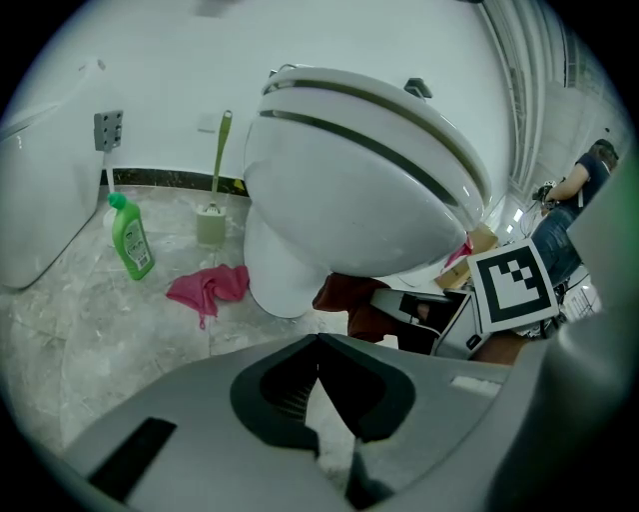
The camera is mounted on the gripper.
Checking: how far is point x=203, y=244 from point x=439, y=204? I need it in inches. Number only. 23.3
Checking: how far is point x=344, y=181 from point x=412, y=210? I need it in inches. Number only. 1.8
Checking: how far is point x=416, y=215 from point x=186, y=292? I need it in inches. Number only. 18.2
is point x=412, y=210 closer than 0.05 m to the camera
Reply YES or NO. NO.
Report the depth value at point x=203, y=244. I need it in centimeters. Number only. 44.0
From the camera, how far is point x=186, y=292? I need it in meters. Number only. 0.298
